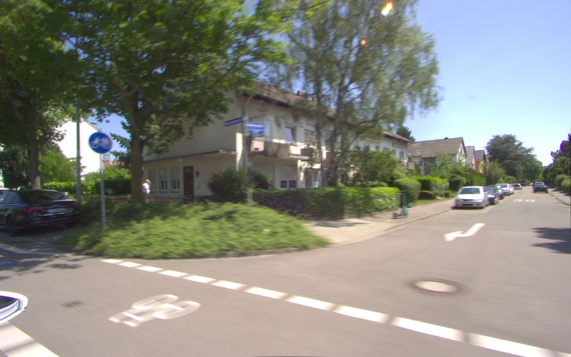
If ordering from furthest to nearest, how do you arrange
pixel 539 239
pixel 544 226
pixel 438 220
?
1. pixel 438 220
2. pixel 544 226
3. pixel 539 239

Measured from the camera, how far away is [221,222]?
7.92m

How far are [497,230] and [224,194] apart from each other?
10824 millimetres

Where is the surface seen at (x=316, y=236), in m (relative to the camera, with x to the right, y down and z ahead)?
(0.87, 1.42, 8.26)

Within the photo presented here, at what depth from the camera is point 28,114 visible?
16.3 m

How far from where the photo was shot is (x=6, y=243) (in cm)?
857

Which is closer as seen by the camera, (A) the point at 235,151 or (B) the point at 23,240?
(B) the point at 23,240

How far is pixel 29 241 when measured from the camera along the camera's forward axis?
8972 mm

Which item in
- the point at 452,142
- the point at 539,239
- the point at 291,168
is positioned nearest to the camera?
the point at 539,239

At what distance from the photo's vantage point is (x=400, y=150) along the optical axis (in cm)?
3744

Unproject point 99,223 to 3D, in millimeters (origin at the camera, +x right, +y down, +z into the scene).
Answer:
(-6223, 1266, 9736)

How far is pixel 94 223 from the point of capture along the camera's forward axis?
10856mm

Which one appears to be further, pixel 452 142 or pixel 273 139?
pixel 452 142

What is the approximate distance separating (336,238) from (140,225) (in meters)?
5.63

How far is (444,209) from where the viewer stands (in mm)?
18458

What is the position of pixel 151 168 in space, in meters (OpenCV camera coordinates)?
(-11.01, -1.19, 23.89)

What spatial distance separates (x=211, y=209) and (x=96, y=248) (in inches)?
126

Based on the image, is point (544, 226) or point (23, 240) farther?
point (544, 226)

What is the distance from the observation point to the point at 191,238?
23.4ft

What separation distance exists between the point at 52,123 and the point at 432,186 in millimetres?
28066

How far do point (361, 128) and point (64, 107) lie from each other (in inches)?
688

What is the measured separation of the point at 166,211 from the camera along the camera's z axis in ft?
32.0

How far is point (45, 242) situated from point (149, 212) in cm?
286
